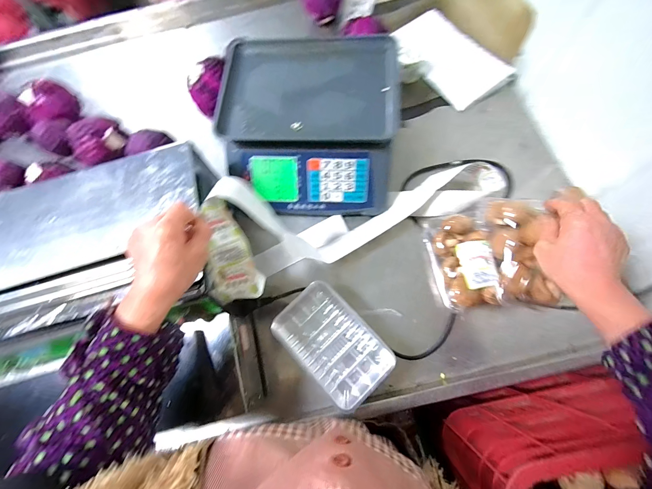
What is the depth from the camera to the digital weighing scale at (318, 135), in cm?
56.6
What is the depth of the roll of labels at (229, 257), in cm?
37.1
